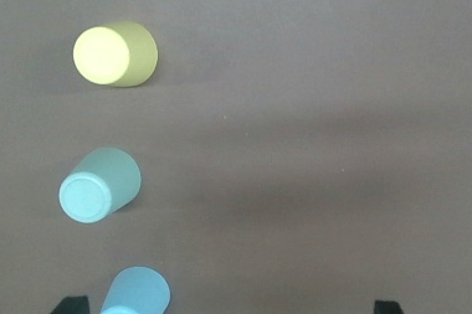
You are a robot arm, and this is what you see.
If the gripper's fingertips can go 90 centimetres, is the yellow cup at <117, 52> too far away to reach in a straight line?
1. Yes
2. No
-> 2. No
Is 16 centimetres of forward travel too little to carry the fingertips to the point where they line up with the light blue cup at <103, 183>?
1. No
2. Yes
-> 2. Yes
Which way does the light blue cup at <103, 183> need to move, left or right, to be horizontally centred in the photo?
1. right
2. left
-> 1. right
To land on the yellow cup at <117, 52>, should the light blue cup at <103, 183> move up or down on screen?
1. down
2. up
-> 2. up
